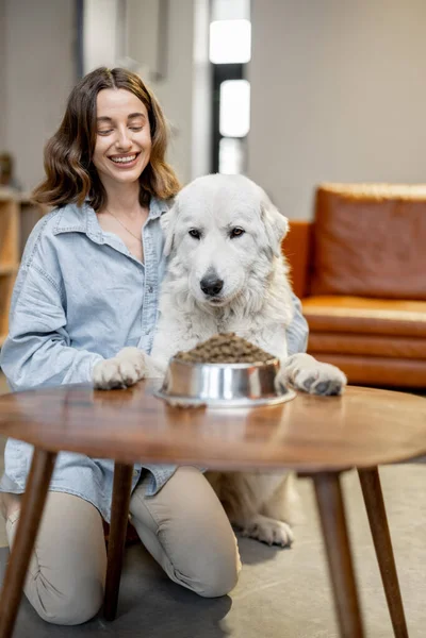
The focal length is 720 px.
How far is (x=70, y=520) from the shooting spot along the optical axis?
5.82ft

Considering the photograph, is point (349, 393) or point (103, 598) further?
point (103, 598)

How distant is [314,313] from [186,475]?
2209 millimetres

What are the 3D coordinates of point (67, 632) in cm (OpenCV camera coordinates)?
(-35, 75, 171)

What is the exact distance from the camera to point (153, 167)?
2178 millimetres

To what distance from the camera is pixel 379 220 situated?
183 inches

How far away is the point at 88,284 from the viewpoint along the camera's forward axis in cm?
194

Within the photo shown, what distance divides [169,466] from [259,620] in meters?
0.44

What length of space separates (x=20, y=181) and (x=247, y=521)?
4743 mm

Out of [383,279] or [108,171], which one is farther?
[383,279]

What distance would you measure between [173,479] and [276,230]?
0.73m

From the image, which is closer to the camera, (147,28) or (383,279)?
(383,279)

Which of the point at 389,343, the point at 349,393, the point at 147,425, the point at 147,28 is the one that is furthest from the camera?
the point at 147,28

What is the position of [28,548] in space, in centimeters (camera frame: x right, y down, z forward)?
(-30, 37, 117)

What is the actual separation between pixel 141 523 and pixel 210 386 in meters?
0.83

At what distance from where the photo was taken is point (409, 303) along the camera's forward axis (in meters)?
4.30

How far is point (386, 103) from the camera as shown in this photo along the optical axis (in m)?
5.78

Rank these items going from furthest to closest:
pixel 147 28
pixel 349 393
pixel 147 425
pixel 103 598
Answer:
pixel 147 28
pixel 103 598
pixel 349 393
pixel 147 425

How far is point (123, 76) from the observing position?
204 centimetres

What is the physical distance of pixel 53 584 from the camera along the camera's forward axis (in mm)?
1731

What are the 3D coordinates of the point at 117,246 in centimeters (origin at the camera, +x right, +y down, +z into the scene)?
(-26, -20, 196)

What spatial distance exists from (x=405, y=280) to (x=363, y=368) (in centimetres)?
82

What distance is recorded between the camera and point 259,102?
240 inches
